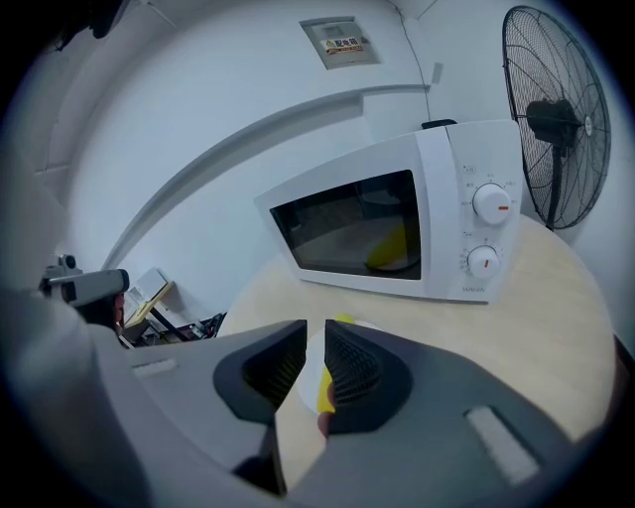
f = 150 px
(1) Is it the case that the spot at pixel (398, 160) is closer to the camera than the spot at pixel (279, 197)? Reply YES or NO.
Solution: YES.
(2) how far away is the cob seen at (323, 387) from the camera in this shot
Solution: Depth: 6.2 in.
(3) Does the camera see the spot at pixel (225, 210) from a shorter distance than the spot at pixel (389, 279)? Reply YES or NO.
Solution: NO.
(4) If you measured from the camera, would the spot at pixel (319, 294) or the spot at pixel (224, 278) be closer?
Solution: That's the spot at pixel (319, 294).
(5) The spot at pixel (396, 147) is how far from the camera?
Solution: Maybe 5.1 in.
